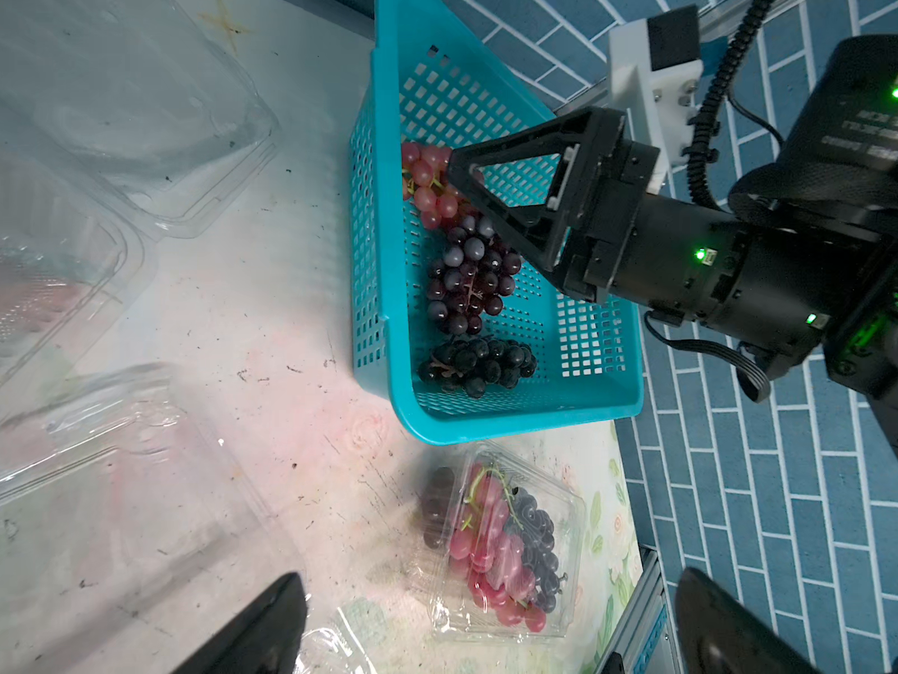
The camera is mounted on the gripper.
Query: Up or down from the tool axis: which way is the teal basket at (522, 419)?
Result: down
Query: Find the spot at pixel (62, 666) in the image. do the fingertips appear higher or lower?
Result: higher
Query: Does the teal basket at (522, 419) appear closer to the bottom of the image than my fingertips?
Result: no
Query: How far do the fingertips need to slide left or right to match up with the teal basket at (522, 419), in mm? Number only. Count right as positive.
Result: 22
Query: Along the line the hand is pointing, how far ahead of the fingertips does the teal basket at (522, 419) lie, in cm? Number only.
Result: 15.8
